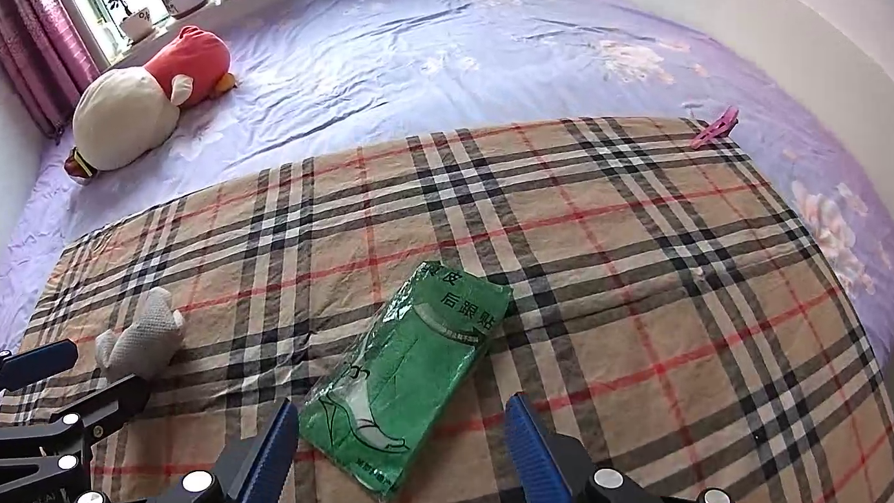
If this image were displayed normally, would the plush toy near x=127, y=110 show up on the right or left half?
left
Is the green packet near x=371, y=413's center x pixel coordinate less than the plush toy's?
no
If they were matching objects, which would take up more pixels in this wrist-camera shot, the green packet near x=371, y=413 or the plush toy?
the green packet
